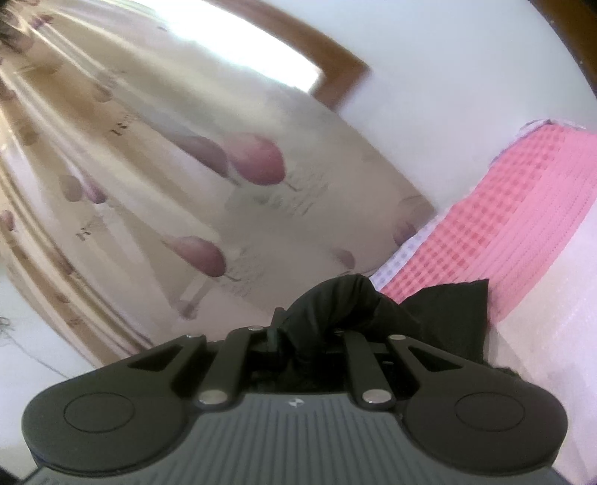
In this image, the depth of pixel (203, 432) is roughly 4.2 centimeters.
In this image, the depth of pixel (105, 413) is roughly 4.1 centimeters.
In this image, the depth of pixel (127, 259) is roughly 68.4 centimeters.
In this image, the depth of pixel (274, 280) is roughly 62.4 centimeters.
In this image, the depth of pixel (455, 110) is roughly 45.4 centimeters.
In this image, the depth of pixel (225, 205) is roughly 57.0 centimeters.
